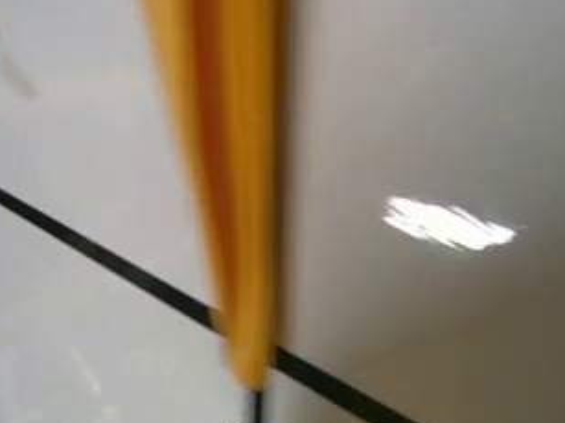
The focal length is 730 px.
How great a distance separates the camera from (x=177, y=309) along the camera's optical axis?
114 mm

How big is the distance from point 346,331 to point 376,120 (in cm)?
2.7

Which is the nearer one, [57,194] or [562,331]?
[562,331]

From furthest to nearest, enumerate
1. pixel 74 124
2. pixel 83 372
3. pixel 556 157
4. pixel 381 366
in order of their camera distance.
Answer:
1. pixel 83 372
2. pixel 74 124
3. pixel 381 366
4. pixel 556 157

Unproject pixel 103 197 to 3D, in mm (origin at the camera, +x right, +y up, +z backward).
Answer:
(-30, 2, -120)

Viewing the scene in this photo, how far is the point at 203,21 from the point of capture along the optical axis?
0.267ft

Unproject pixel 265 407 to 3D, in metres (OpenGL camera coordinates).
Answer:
(-0.002, -0.028, -0.106)

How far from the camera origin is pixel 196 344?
11.3cm

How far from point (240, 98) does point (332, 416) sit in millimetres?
44

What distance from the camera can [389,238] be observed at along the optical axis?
0.08 m

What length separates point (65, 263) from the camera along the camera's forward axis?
0.14 m

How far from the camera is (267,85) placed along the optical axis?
0.273 feet

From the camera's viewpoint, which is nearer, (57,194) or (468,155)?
(468,155)

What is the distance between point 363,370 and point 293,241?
18mm

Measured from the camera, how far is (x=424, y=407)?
86 mm

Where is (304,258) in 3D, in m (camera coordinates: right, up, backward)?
(0.003, -0.006, -0.092)

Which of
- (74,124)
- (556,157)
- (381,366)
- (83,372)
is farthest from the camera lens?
(83,372)

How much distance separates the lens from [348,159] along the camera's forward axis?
83 millimetres

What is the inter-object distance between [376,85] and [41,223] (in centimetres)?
8.4

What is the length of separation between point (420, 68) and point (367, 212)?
1.8cm

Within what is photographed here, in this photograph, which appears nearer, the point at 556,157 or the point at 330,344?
the point at 556,157

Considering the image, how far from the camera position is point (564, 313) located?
2.80 inches
